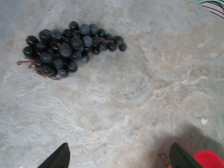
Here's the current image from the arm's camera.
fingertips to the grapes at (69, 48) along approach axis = 12.5 cm
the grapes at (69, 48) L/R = left
